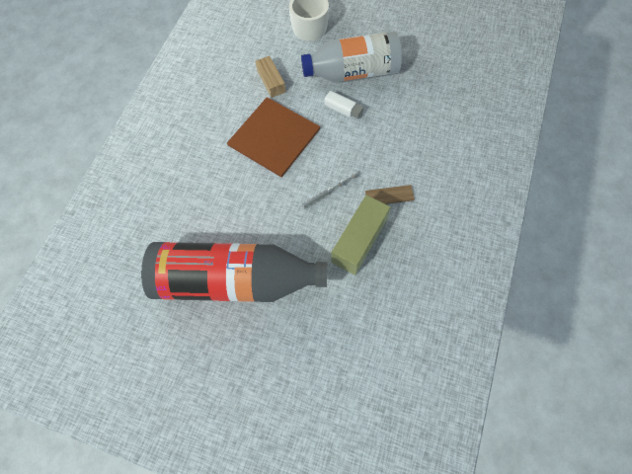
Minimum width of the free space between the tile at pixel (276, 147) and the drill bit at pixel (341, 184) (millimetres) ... 50 millimeters
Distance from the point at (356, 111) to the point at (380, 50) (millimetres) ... 87 millimeters
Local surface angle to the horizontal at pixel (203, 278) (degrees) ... 32 degrees
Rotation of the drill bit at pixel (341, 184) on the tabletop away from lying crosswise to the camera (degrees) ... 34 degrees
